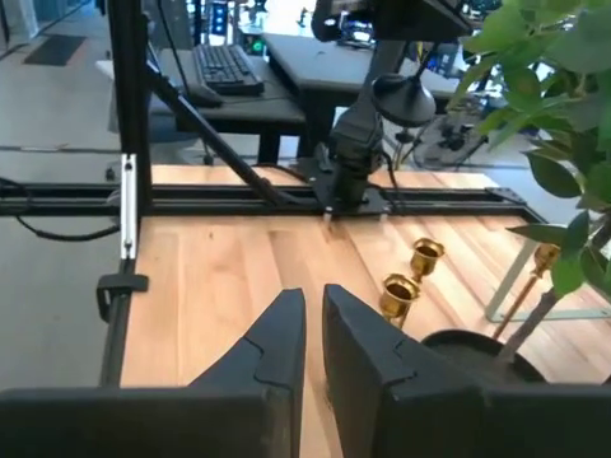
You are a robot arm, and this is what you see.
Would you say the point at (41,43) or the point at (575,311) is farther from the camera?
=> The point at (41,43), it's more distant.
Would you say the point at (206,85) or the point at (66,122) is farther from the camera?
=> The point at (66,122), it's more distant.
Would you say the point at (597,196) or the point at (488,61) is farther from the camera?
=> The point at (488,61), it's more distant.
